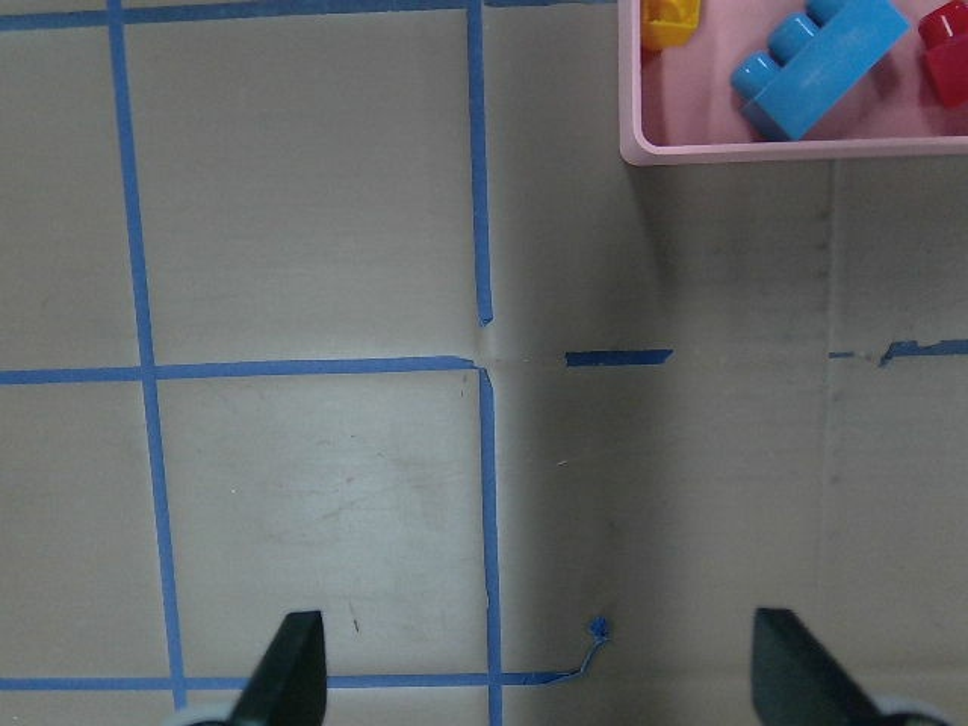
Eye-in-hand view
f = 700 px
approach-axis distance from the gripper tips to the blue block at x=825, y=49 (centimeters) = 29
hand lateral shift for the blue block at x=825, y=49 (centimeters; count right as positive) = 19
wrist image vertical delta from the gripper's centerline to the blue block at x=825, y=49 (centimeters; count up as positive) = 22
